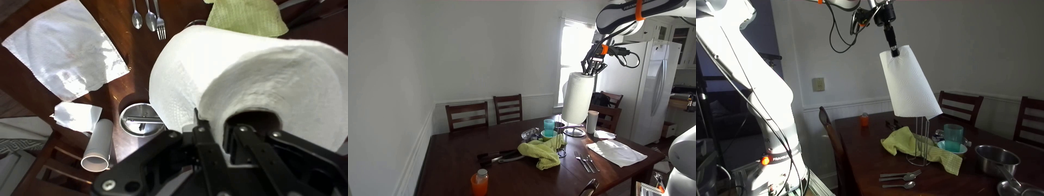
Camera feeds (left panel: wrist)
Q: Say the depth of pixel (x=160, y=188). Use centimetres. Roughly is fine. Say it as you would aloud.
A: Eleven centimetres
Q: I'd like to know the distance between pixel (x=84, y=110) and pixel (x=82, y=53). Use centimetres. Roughly is fine. Say it as you would aloud.
A: Twenty-four centimetres
Q: Report the depth value at pixel (x=283, y=163). Use centimetres. Roughly is fine. Say it as you would aloud.
A: Nine centimetres
Q: How far off is pixel (x=237, y=21) from whoever took this picture (centimetres)? Roughly is fine. Say it as you would aloud.
A: Fifty-nine centimetres
Q: Not the pixel distance, the real one: how far is pixel (x=160, y=188) from pixel (x=283, y=163) (centimetres)? Roughly is fine. Say it as you would aloud.
A: Six centimetres
